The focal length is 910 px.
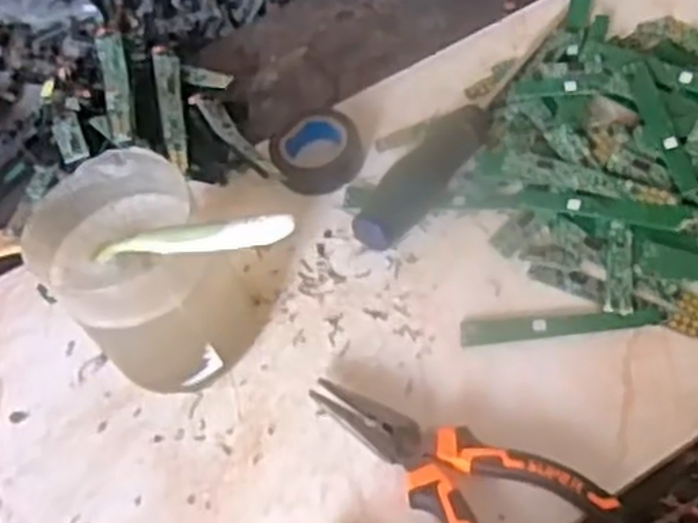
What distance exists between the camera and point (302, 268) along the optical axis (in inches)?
19.60

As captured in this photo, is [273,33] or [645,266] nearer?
[645,266]

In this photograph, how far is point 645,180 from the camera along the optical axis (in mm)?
471

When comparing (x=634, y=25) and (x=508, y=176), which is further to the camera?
(x=634, y=25)

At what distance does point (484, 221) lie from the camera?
48.8 centimetres

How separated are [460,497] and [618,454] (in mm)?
76

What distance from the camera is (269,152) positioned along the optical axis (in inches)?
21.04

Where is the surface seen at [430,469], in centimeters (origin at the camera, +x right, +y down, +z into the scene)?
(3.7, 9.2, 40.5)

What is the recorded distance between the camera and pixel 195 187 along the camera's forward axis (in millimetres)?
534

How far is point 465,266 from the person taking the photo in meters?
0.478

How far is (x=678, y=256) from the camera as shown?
17.62 inches

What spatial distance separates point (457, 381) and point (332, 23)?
288 mm

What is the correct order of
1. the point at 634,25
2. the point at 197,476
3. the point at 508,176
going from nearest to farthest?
the point at 197,476
the point at 508,176
the point at 634,25

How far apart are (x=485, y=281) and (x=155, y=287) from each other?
16.8 centimetres

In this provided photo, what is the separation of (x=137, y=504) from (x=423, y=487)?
13.5 centimetres

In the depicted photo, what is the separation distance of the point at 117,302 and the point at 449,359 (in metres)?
0.160

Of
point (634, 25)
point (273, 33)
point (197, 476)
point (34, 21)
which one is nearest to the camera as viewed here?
point (197, 476)

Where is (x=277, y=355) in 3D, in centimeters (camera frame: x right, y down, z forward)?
(-3.5, 4.7, 47.0)

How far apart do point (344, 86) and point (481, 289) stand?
184mm

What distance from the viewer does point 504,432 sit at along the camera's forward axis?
419mm

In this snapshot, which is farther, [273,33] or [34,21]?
[34,21]

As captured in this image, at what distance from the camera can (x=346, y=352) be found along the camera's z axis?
1.527ft

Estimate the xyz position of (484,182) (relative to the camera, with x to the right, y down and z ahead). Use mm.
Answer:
(75, -44, 497)
